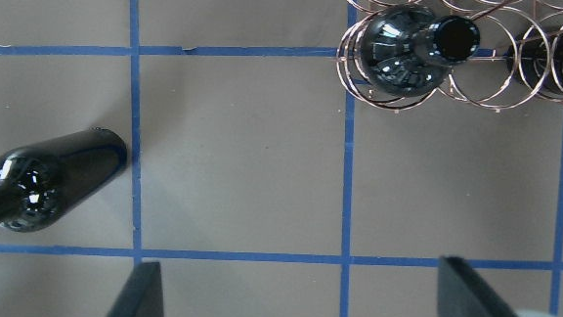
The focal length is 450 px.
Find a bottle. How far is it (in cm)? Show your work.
Pixel: (36, 182)
Edges: (24, 147), (44, 226)
Size in the image = √((44 - 24)² + (226 - 147)²) = 81 px
Actual size ≈ 6.8 cm
Distance from the camera = focal length × actual size / size in the image = 450 × 6.8 / 81 = 37.8 cm
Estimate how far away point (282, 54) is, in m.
0.503
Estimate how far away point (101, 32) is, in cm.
51.2
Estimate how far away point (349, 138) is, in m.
0.507
